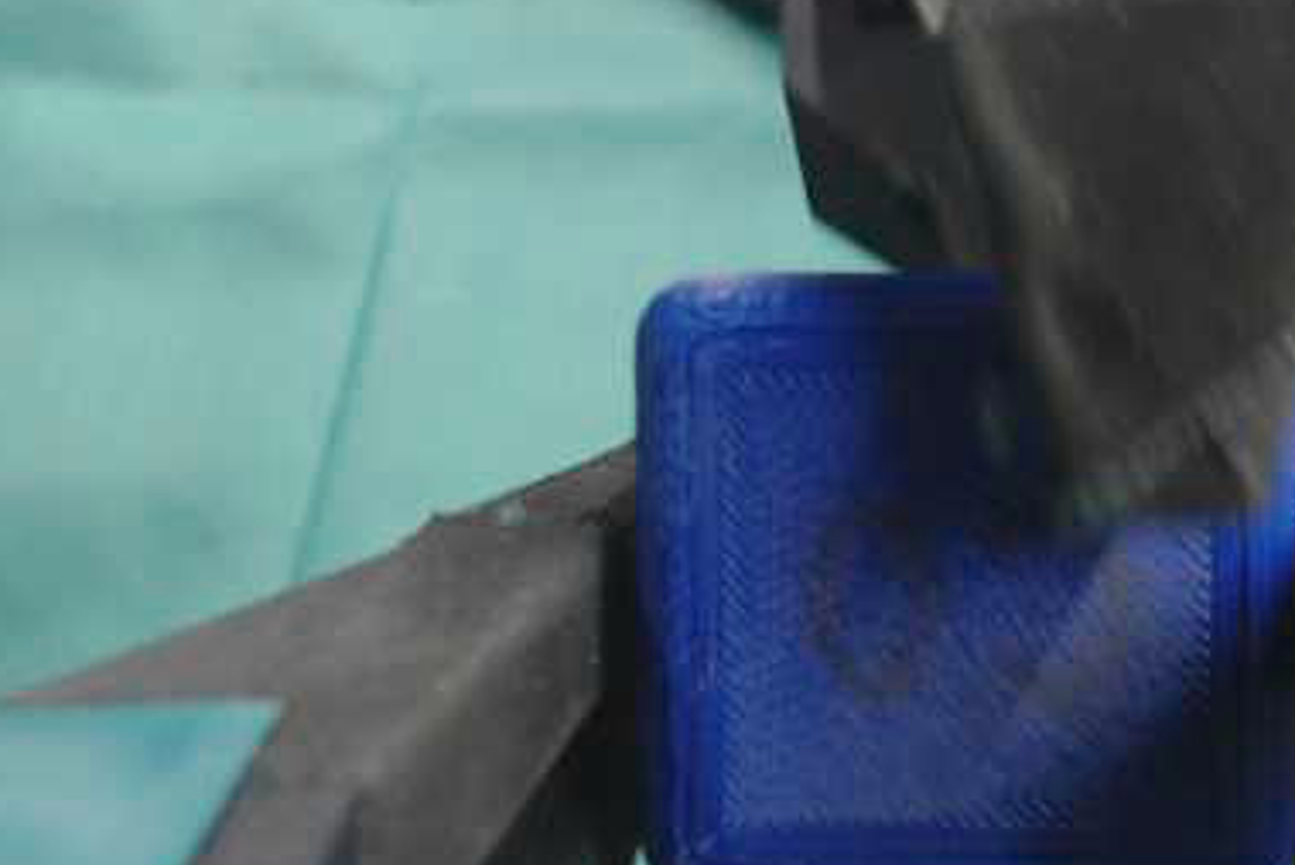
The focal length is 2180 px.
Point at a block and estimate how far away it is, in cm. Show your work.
Pixel: (896, 658)
Edges: (640, 589), (1286, 589)
Apparent size = 1286 − 640 = 646 px
Real size ≈ 4.1 cm
Depth = focal length × real size ÷ apparent size = 2180 × 4.1 ÷ 646 = 13.8 cm
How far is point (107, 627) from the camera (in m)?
0.502
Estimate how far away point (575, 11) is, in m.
0.632
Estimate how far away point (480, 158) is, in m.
0.597
